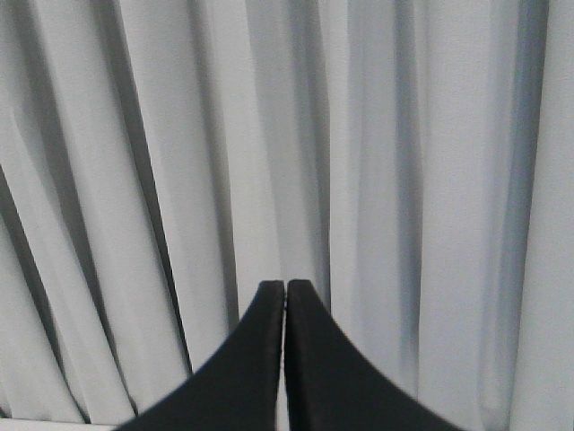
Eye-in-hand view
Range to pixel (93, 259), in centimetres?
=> Pixel (93, 259) sits about 64.6 centimetres away.
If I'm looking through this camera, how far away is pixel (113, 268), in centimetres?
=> Somewhere near 63.3 centimetres.
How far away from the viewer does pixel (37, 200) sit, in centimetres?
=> It's 56.5 centimetres away.
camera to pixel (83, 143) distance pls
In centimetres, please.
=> The camera is 54.6 centimetres from pixel (83, 143).
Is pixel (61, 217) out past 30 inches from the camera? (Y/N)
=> N
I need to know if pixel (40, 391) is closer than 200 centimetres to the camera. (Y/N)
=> Y
